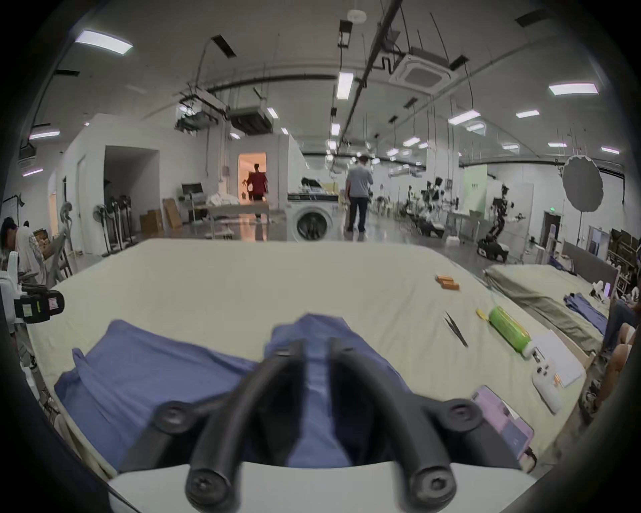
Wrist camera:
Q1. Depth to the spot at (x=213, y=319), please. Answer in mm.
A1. Maybe 394 mm.

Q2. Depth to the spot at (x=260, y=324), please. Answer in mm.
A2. Maybe 400 mm.

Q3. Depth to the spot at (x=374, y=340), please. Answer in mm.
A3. Maybe 362 mm.

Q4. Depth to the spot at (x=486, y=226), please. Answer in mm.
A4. Maybe 3527 mm.

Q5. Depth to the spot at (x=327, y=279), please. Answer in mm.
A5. Maybe 631 mm.

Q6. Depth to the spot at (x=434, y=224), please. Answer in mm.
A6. Maybe 4161 mm.

